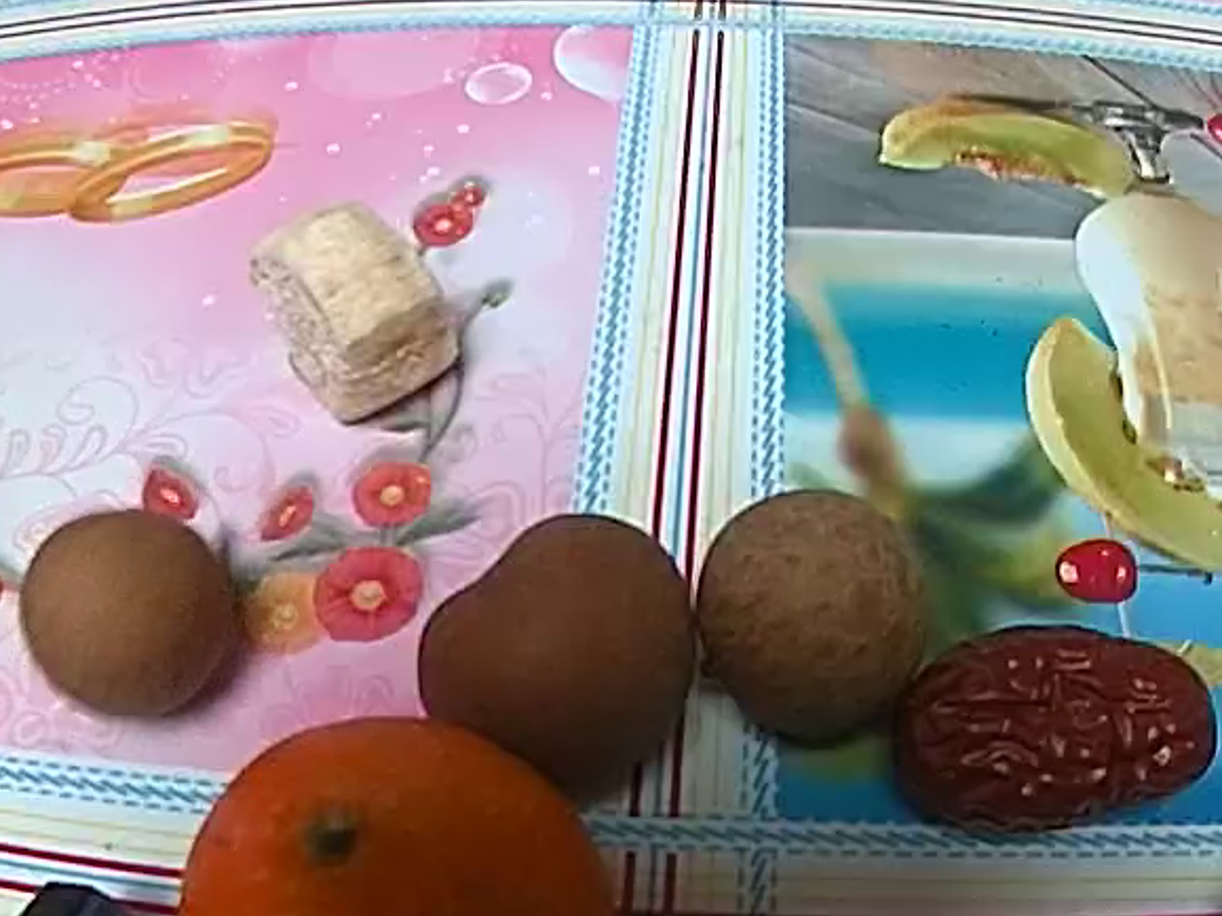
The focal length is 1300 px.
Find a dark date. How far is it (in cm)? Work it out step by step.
Pixel: (1022, 731)
Endpoints: (1054, 625), (1054, 828)
Apparent span = 828 − 625 = 203 px
Physical span ≈ 1.8 cm
Depth = focal length × physical span ÷ apparent span = 1300 × 1.8 ÷ 203 = 11.5 cm
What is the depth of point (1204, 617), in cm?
13.4
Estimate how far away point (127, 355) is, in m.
0.156
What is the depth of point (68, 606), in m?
0.116
